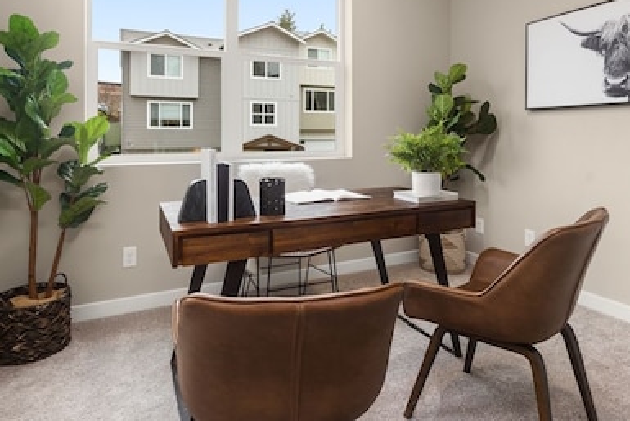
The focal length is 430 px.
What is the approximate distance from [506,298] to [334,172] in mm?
2130

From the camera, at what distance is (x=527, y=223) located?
10.9 ft

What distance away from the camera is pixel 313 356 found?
0.99 metres

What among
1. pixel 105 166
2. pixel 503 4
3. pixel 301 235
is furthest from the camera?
pixel 503 4

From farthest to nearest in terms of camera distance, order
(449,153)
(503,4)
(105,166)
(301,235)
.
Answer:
1. (503,4)
2. (105,166)
3. (449,153)
4. (301,235)

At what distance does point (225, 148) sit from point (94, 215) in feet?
3.15

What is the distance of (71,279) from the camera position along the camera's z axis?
2.66 m

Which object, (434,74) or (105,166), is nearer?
(105,166)

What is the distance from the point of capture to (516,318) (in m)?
1.45

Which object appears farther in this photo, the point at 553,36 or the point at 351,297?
the point at 553,36

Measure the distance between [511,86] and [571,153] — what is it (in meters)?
0.73

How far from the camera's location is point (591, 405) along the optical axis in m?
1.67

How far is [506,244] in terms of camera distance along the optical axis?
3.50m

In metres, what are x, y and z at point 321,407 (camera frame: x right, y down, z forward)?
(0.02, 0.46, 1.07)

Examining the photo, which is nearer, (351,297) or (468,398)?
(351,297)

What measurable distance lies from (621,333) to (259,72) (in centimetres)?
287

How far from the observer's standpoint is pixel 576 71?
9.10ft

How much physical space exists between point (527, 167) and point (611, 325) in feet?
3.89

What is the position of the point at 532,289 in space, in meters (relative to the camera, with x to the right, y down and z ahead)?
(0.70, 0.25, 1.41)

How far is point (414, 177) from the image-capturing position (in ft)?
7.12

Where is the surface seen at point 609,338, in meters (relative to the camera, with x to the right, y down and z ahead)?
(1.67, 0.71, 2.51)

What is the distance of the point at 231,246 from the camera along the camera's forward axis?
1.62m

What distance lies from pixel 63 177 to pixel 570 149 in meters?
3.26
